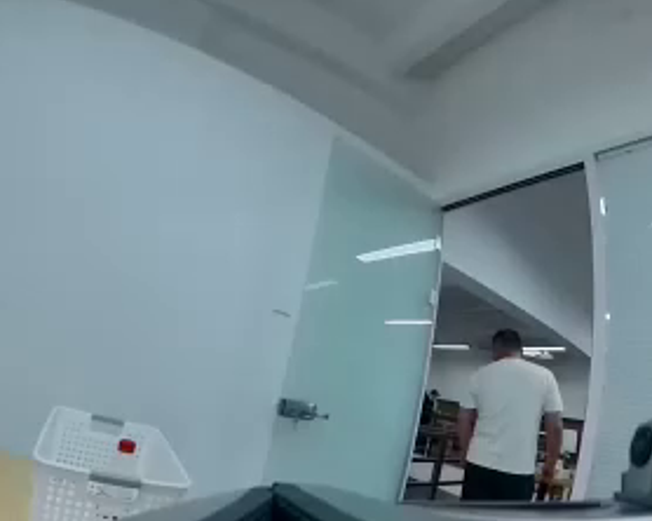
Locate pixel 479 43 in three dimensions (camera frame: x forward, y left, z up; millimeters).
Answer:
(2413, -1150, 1605)

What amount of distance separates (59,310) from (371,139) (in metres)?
2.028

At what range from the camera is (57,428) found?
592 millimetres

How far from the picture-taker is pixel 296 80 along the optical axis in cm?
203.5

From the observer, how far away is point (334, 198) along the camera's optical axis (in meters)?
1.775

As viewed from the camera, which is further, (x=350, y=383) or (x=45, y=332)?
(x=350, y=383)

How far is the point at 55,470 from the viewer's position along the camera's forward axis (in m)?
0.355

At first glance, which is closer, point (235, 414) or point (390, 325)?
point (235, 414)

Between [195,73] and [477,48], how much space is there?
2.091 metres

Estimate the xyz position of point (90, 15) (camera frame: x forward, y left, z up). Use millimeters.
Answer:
(1262, 1011, 1165)

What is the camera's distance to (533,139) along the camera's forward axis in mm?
1894

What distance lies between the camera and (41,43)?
43.99 inches

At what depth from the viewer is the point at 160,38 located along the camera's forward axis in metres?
1.447

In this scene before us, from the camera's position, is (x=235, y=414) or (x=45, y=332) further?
(x=235, y=414)

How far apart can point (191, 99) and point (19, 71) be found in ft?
2.437

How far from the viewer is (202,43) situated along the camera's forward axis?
1.679 metres

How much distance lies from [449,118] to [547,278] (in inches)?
81.81
